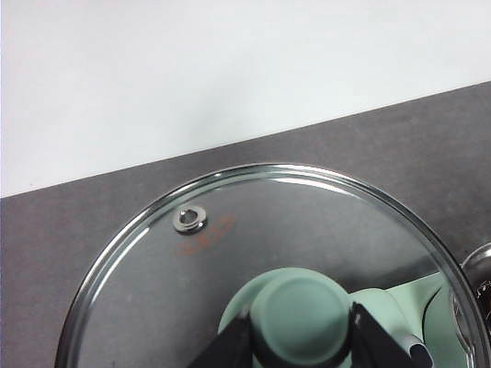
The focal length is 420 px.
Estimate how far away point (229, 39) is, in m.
0.50
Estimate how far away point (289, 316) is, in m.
0.11
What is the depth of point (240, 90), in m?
0.57
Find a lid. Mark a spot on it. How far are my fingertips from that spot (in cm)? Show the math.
Where the fingertips would meet: at (304, 321), depth ≈ 12.3 cm
Lid: at (200, 239), depth ≈ 18.9 cm
Ahead = object depth - fingertip depth = 18.9 - 12.3 = 6.6 cm
Right of the fingertips ≈ -4.6 cm
Down from the fingertips ≈ -2.1 cm
Distance = √(ahead² + right² + down²) = √(6.6² + (-4.6)² + (-2.1)²) = 8.3 cm
